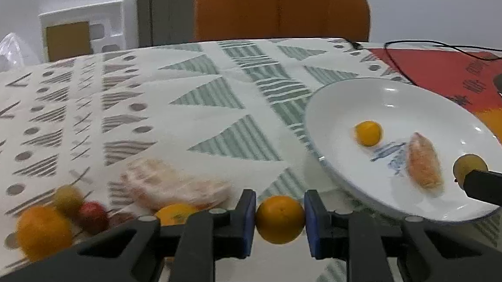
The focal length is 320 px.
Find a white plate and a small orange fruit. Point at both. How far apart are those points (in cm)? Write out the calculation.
White plate: pixel (404, 110), depth: about 34.0 cm
Small orange fruit: pixel (368, 131), depth: about 29.5 cm
Gap across the image: about 6.0 cm
Depth gap = 34.0 - 29.5 = 4.5 cm
Distance = sqrt(gap across the image^2 + depth gap^2) = sqrt(6.0^2 + 4.5^2) = 7.5 cm
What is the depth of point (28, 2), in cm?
114.4
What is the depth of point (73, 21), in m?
1.288
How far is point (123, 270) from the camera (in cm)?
6.2
